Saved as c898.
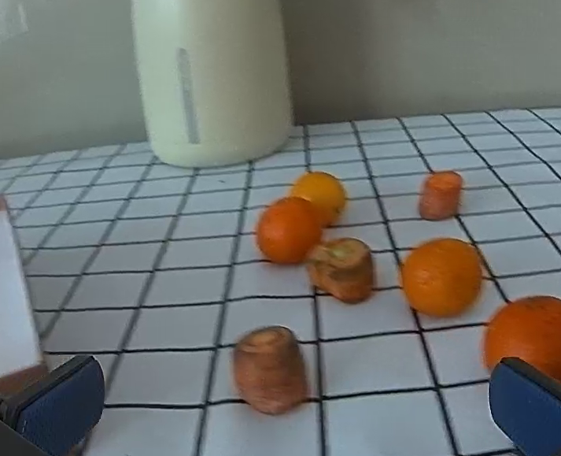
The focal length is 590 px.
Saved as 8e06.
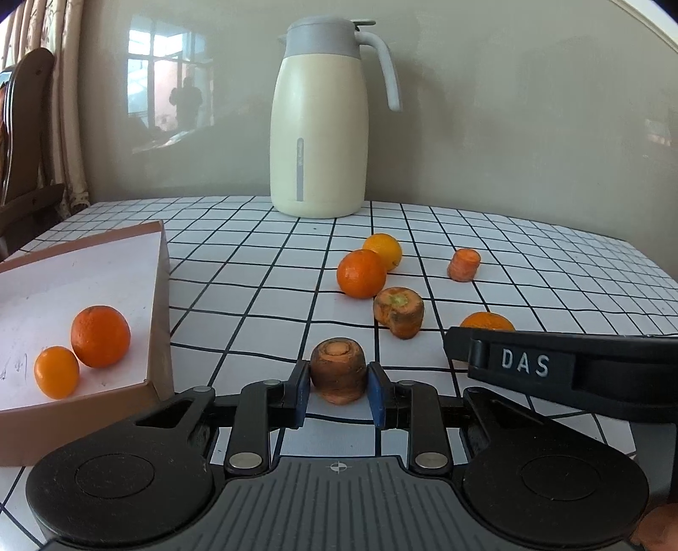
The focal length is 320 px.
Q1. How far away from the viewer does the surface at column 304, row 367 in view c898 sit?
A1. 22.8 centimetres

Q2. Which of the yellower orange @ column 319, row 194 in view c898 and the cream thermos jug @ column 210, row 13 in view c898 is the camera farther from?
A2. the cream thermos jug

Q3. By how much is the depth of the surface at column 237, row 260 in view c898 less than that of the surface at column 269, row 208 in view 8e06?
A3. 8.9 centimetres

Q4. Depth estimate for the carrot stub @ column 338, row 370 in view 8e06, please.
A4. 13.5 centimetres

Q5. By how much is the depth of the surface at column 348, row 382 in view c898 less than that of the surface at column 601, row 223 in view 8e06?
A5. 24.5 centimetres

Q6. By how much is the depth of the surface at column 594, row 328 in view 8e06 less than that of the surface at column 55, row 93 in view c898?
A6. 39.9 centimetres

